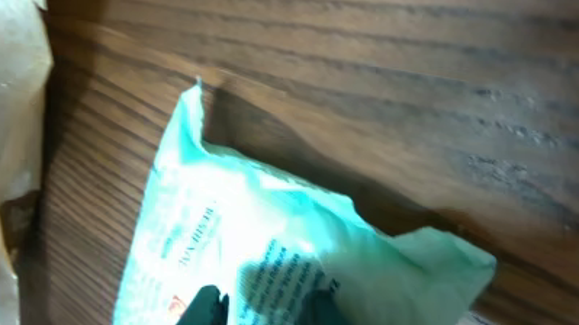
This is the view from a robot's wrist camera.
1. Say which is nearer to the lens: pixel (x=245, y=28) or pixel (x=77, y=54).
Pixel (x=245, y=28) is nearer.
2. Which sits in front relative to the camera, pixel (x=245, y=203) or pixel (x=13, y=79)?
Pixel (x=245, y=203), by the look of it.
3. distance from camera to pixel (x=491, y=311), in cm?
Depth: 10 cm.
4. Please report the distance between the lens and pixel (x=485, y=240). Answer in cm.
10 cm, roughly.
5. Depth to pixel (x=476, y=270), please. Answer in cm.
The depth is 9 cm.
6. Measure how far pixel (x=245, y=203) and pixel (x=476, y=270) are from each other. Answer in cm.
About 5 cm apart.
